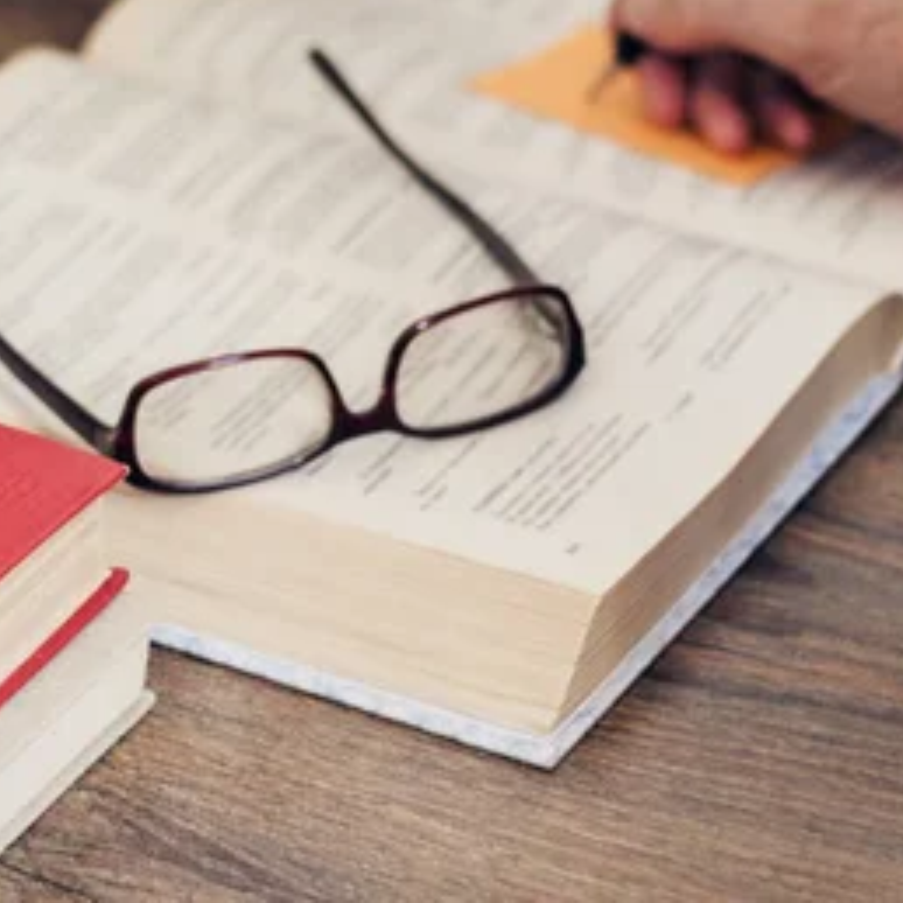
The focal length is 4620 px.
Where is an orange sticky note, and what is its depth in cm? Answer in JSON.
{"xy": [624, 110], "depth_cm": 119.5}
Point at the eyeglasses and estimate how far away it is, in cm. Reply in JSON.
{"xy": [299, 386], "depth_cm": 104.7}
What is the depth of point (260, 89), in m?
1.20
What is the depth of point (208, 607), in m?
1.01
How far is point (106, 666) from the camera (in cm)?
97.6
